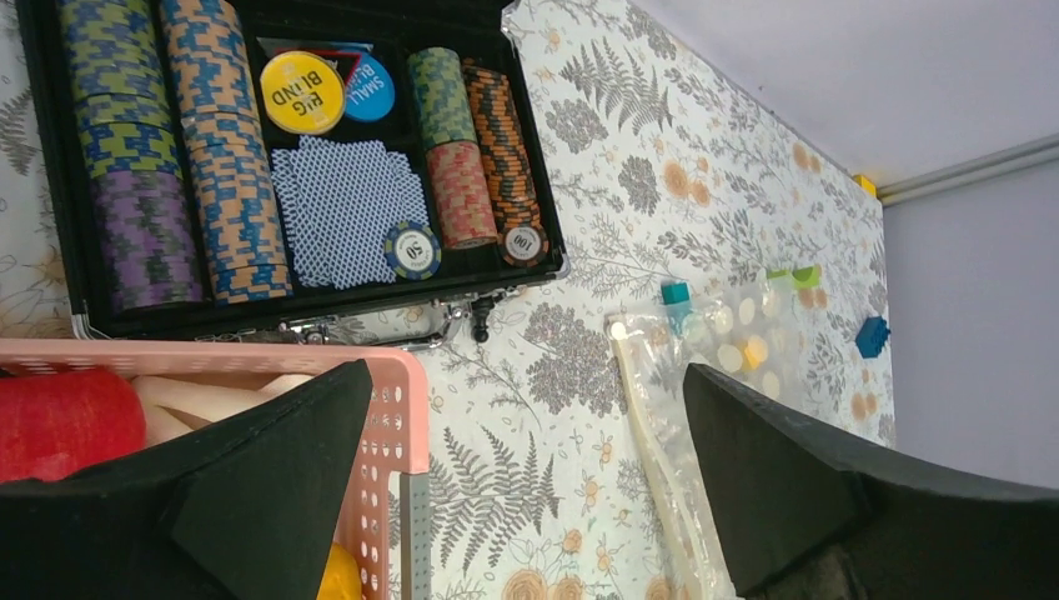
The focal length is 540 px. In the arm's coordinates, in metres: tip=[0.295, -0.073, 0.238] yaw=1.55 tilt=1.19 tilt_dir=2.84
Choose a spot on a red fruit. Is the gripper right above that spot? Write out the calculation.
Red fruit: at (71, 413)
Going straight down, the gripper lands at: (314, 404)
Offset right in the picture ≈ -0.110 m
Offset up in the picture ≈ -0.009 m
Picture right, in the arm's axes = (cos(yaw), sin(yaw)) = (cos(1.55), sin(1.55)) = (0.021, 1.000)
Picture up, in the arm's axes = (-sin(yaw), cos(yaw)) = (-1.000, 0.021)
Move = offset right · picture right + offset up · picture up = -0.110 · (0.021, 1.000) + (-0.009) · (-1.000, 0.021) = (0.007, -0.110) m
Target = tip + move = (0.295, -0.073) + (0.007, -0.110) = (0.302, -0.183) m
Distance to move = √(0.007² + (-0.110)²) = 0.110 m
Lined up (within 0.02 m)? 0.110 ≥ 0.02, so no
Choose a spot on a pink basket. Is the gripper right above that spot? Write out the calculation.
Pink basket: at (395, 453)
Going straight down, the gripper lands at: (314, 404)
Offset right in the picture ≈ 0.028 m
Offset up in the picture ≈ -0.026 m
Picture right, in the arm's axes = (cos(yaw), sin(yaw)) = (cos(1.55), sin(1.55)) = (0.021, 1.000)
Picture up, in the arm's axes = (-sin(yaw), cos(yaw)) = (-1.000, 0.021)
Move = offset right · picture right + offset up · picture up = 0.028 · (0.021, 1.000) + (-0.026) · (-1.000, 0.021) = (0.027, 0.027) m
Target = tip + move = (0.295, -0.073) + (0.027, 0.027) = (0.322, -0.046) m
Distance to move = √(0.027² + 0.027²) = 0.038 m
Lined up (within 0.02 m)? 0.038 ≥ 0.02, so no
